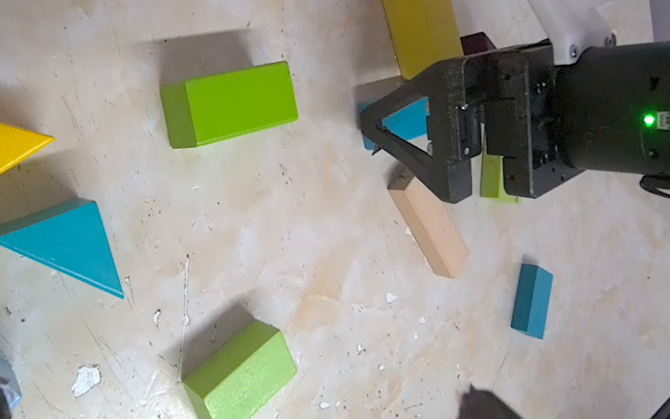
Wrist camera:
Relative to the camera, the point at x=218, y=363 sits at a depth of 9.6 inches.
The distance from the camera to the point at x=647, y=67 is 9.4 inches.
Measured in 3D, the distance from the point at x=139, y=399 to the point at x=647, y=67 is 10.5 inches.
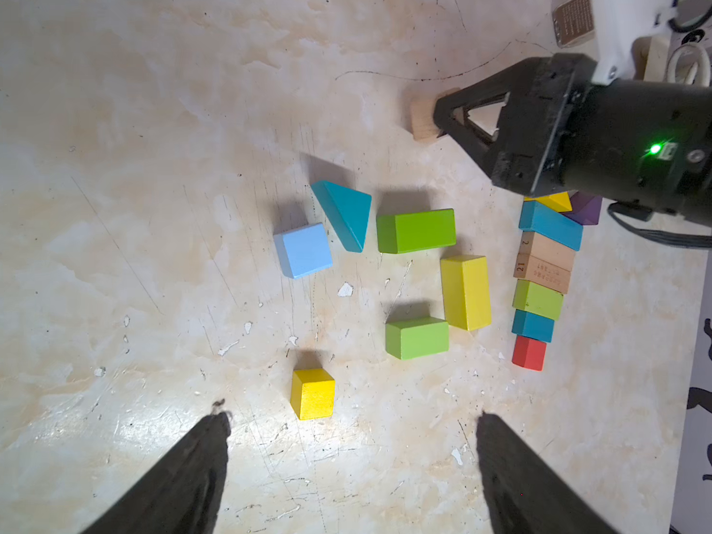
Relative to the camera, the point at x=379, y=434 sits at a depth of 11.5 inches.
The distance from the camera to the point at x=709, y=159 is 5.8 inches.
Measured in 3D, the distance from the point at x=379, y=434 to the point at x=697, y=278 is 25.0 inches.
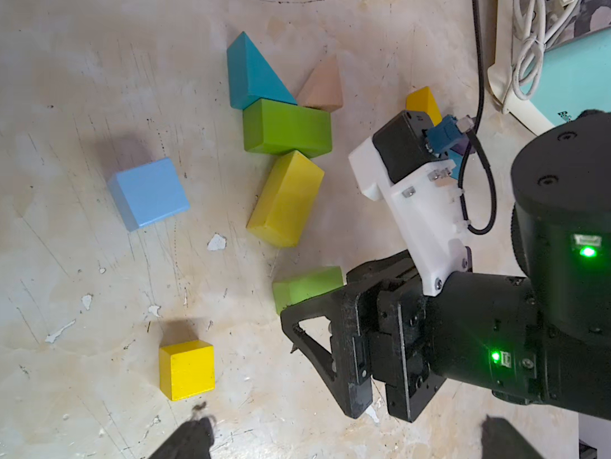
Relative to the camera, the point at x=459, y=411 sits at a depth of 16.3 inches.
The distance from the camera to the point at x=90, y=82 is 9.1 inches.
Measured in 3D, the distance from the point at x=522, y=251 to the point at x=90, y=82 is 9.7 inches.
